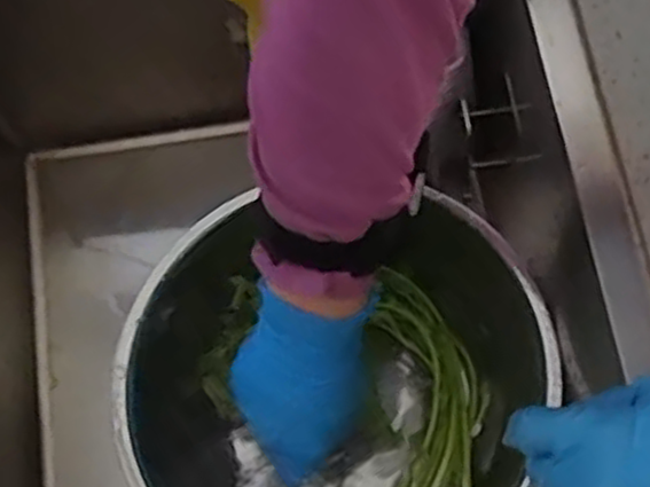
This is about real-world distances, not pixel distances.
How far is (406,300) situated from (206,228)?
0.146 metres

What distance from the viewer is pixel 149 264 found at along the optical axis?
0.659 meters

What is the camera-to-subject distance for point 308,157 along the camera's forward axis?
0.338 metres

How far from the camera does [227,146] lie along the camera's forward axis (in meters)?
0.667

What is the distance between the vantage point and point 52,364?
604 mm

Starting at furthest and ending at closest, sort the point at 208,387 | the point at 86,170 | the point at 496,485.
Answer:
1. the point at 86,170
2. the point at 208,387
3. the point at 496,485

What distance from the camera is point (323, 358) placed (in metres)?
0.444

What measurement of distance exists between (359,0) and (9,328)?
408 millimetres

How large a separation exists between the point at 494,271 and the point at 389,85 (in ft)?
1.031

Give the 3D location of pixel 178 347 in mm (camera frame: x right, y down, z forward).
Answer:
(-95, 69, 544)

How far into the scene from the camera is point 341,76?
30.9 cm

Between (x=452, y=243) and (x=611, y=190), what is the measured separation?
0.232m

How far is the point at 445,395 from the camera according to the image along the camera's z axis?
1.740 feet

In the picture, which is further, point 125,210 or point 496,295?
point 125,210

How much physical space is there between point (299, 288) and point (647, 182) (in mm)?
175

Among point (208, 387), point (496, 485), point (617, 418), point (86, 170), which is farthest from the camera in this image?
point (86, 170)

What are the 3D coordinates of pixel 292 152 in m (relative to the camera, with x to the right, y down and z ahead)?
(-0.012, -0.036, 0.339)

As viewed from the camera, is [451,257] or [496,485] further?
[451,257]

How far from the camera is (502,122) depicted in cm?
54.5

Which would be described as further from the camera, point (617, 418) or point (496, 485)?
point (496, 485)

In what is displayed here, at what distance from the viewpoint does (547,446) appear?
1.075ft

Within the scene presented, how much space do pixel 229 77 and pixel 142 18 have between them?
0.078 meters

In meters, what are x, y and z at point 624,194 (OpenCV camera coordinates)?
(0.143, -0.024, 0.383)
